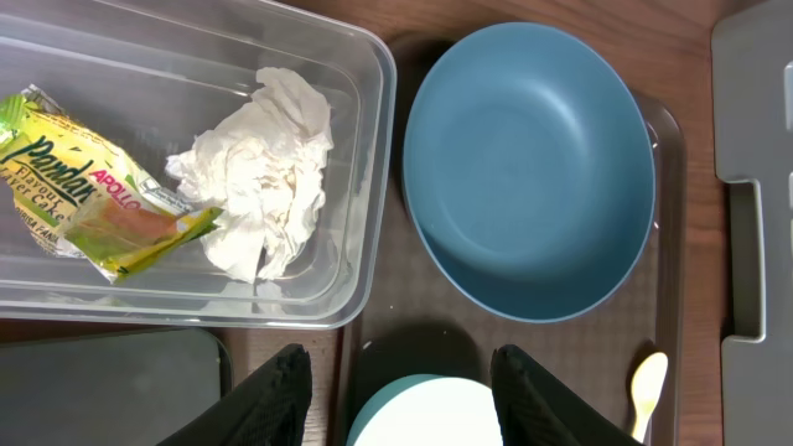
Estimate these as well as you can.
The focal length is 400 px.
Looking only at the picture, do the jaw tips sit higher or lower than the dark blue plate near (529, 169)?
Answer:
lower
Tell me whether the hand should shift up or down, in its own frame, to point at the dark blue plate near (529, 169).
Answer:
down
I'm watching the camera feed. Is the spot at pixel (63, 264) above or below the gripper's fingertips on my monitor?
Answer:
above
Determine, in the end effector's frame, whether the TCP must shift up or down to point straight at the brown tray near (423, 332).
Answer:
down
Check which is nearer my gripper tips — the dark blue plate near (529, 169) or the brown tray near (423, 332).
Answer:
brown tray
